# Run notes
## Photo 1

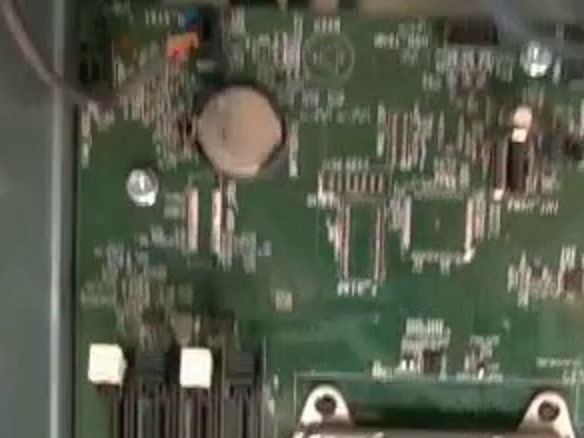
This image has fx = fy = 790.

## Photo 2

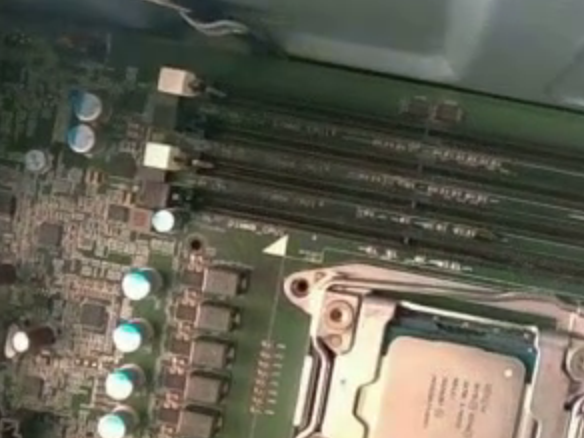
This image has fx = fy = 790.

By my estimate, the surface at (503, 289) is 22.1cm from the camera.
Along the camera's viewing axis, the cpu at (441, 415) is 21.9cm out.
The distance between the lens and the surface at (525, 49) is 16.7cm.
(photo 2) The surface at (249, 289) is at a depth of 23.5cm.
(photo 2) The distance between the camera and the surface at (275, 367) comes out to 23.4cm.
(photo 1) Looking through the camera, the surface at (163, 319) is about 20.4cm away.
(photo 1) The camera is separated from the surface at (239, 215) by 20.1cm.
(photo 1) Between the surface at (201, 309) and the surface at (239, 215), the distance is 2.6cm.
